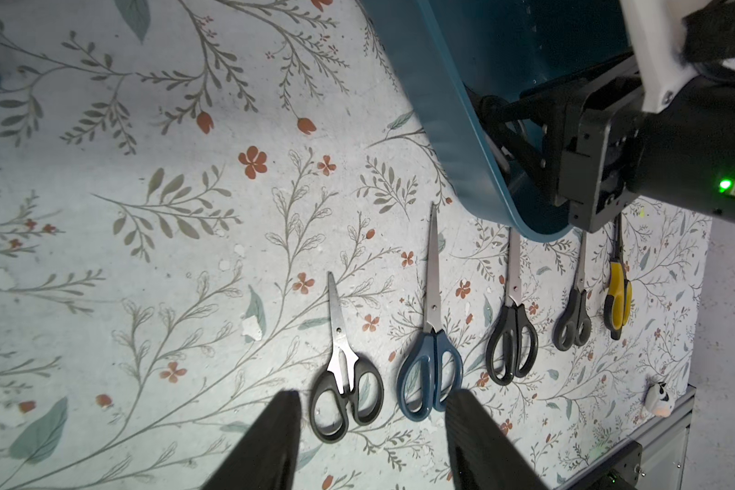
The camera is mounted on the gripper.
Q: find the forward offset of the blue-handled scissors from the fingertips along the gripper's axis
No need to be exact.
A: The blue-handled scissors: 5 in.
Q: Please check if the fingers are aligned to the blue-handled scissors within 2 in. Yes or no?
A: no
